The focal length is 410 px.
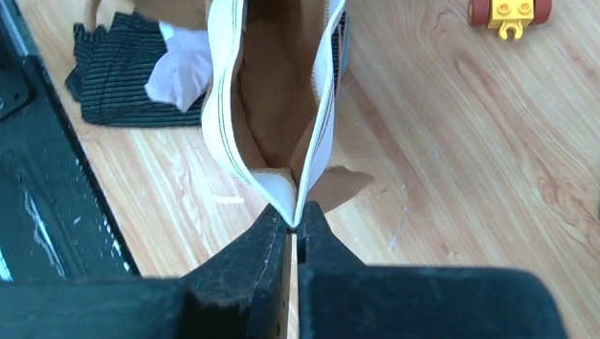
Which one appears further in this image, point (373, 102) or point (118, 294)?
point (373, 102)

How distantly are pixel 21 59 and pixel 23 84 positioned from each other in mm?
32

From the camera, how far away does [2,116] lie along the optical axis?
437 millimetres

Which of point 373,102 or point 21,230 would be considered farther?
point 21,230

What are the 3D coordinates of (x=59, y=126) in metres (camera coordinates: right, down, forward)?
(-0.250, -0.045, 0.432)

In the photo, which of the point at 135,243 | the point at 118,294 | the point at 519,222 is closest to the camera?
the point at 118,294

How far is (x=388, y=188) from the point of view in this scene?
0.36 m

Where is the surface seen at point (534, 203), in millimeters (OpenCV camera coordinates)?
(197, 29, 337)

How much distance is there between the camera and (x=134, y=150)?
413 mm

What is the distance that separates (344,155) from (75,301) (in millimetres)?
343

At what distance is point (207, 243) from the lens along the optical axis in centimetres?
39.1

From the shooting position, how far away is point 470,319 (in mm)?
31

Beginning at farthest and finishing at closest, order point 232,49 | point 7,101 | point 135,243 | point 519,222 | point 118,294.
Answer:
point 7,101, point 135,243, point 519,222, point 232,49, point 118,294

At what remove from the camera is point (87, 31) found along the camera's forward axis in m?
0.40

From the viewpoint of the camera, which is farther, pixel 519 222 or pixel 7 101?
pixel 7 101

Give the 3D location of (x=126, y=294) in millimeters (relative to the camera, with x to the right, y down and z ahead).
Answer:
(-14, 10, 34)

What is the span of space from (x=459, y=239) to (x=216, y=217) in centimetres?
21.9

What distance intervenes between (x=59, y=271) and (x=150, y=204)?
0.11 m

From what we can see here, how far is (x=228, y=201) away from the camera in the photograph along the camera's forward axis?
390mm

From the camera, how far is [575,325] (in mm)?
325

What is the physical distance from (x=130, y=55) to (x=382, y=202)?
0.27m

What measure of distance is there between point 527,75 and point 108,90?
382 mm

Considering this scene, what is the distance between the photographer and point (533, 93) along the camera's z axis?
34.3cm
